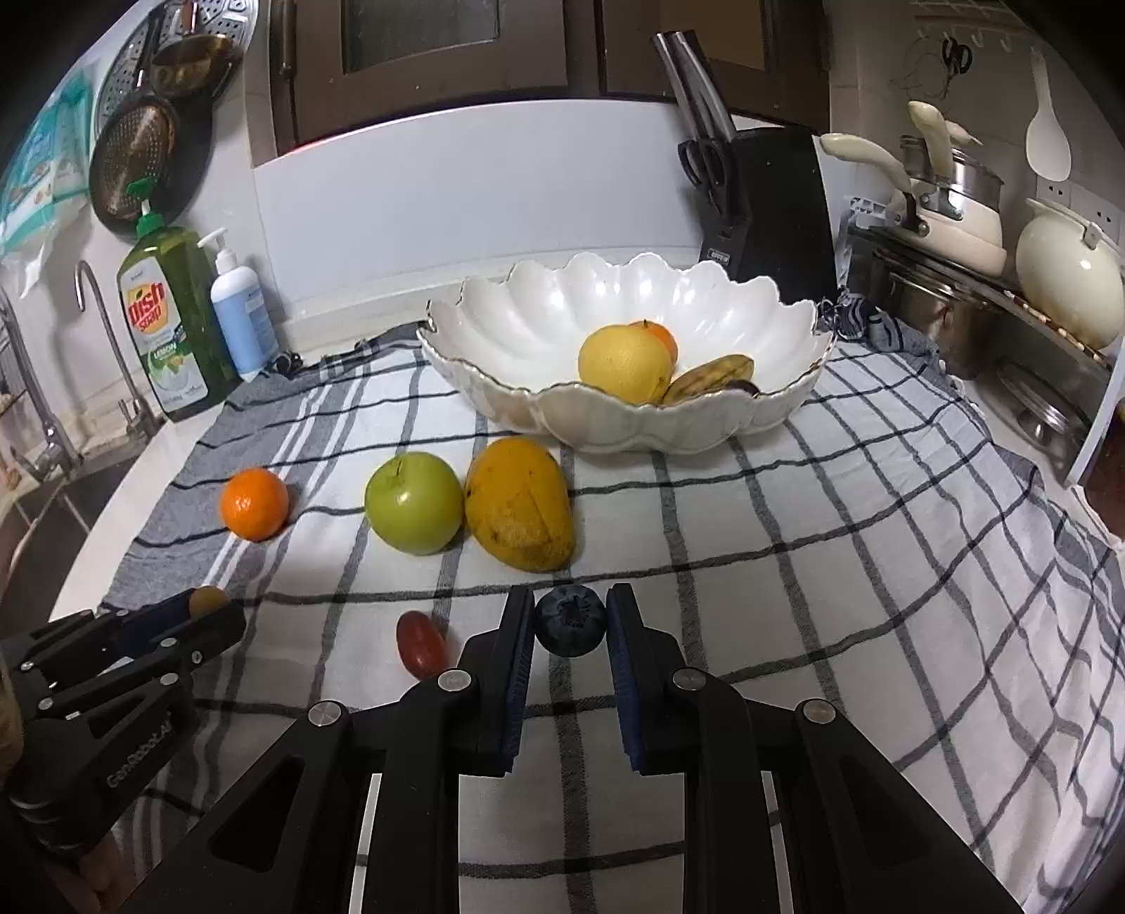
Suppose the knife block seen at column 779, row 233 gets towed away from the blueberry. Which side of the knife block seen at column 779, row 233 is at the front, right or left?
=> right
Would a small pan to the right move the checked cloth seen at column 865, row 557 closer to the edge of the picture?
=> no
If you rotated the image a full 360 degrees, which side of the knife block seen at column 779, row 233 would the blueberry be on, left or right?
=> left
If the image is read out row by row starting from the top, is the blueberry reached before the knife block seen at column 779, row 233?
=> no
